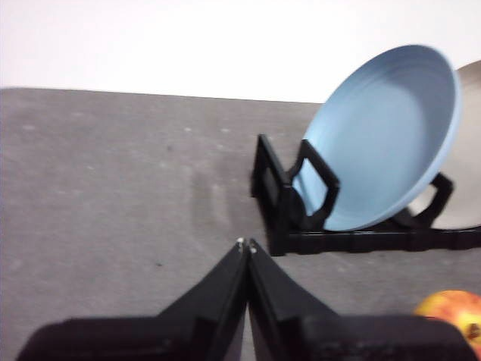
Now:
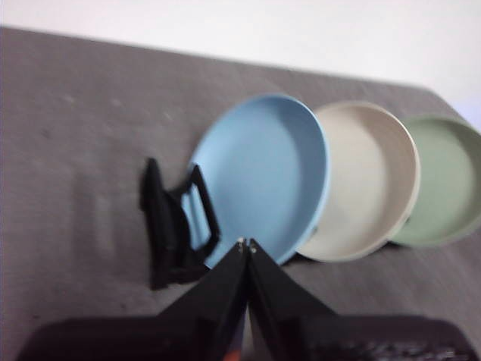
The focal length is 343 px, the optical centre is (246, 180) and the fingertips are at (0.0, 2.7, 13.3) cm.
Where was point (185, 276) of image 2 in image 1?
[300, 246]
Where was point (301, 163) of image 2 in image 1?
[423, 116]
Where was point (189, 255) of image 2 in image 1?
[306, 219]
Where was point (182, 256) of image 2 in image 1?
[297, 223]
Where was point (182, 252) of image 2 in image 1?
[296, 221]
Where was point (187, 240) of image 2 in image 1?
[302, 209]
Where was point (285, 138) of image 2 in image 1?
[405, 98]
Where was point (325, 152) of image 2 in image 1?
[453, 91]
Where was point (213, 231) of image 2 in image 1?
[330, 185]
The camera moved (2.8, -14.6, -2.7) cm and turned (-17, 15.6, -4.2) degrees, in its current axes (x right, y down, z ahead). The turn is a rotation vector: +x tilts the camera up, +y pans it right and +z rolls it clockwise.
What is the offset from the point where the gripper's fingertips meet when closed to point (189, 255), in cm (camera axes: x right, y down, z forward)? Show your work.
In image 1: (306, 219)
Lens distortion: small
Corrected for the turn = (306, 219) rotated by (17, -15.6, 4.2) degrees = (212, 117)
Disparity in y = 117 − 255 = -138 px
Pixels from centre = 117 − 180 = -63 px
Depth = (focal length × move down − pixels from centre × move ahead) / disparity = (343 × (-14.6) − (-63) × (-2.7)) / (-138) = (-5007.8 − 170.1) / (-138) = -5177.9 / (-138) = 37.5 cm
Right of the camera = (x − centre x) × depth / focal length = (189 − 246) × 37.5 / 343 = -6.2 cm
Down from the camera = (y − centre y) × depth / focal length = (255 − 180) × 37.5 / 343 = 8.2 cm
From the fingertips = (right, down, depth) − fingertips = (-6.2, 8.2, 37.5) − (0.0, 2.7, 13.3) = (-6.2, 5.5, 24.2) cm
Between the fingers? no
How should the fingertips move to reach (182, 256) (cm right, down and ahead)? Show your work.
In image 1: (297, 223)
Lens distortion: small
Corrected for the turn = (297, 223) rotated by (17, -15.6, 4.2) degrees = (203, 120)
Disparity in y = 120 − 256 = -136 px
Pixels from centre = 120 − 180 = -60 px
Depth = (focal length × move down − pixels from centre × move ahead) / disparity = (343 × (-14.6) − (-60) × (-2.7)) / (-136) = (-5007.8 − 162) / (-136) = -5169.8 / (-136) = 38.0 cm
Right of the camera = (x − centre x) × depth / focal length = (182 − 246) × 38.0 / 343 = -7.1 cm
Down from the camera = (y − centre y) × depth / focal length = (256 − 180) × 38.0 / 343 = 8.4 cm
From the fingertips = (right, down, depth) − fingertips = (-7.1, 8.4, 38.0) − (0.0, 2.7, 13.3) = (-7.1, 5.7, 24.7) cm
Between the fingers? no
